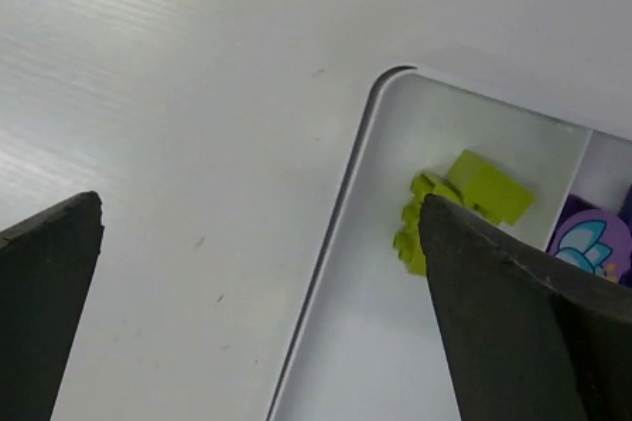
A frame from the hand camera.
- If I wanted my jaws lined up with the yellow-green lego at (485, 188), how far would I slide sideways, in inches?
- right by 4.1 inches
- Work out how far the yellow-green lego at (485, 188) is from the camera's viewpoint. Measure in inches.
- 10.5 inches
